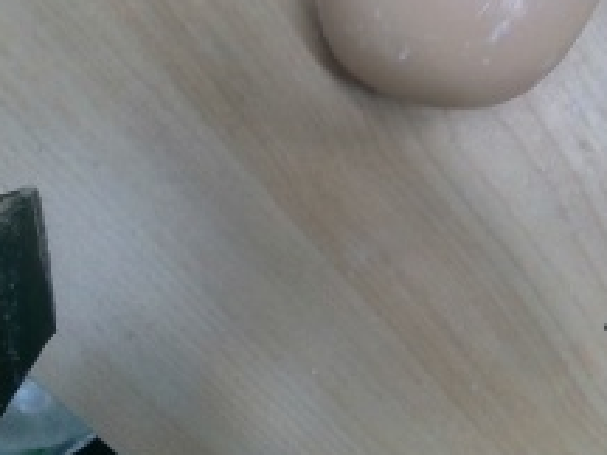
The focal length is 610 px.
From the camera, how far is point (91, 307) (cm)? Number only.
15.5

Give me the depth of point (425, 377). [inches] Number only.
6.5

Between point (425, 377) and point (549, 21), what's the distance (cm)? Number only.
9.7

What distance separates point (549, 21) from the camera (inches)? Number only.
4.3

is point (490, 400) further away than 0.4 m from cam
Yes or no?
no

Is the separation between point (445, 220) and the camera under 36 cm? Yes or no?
yes

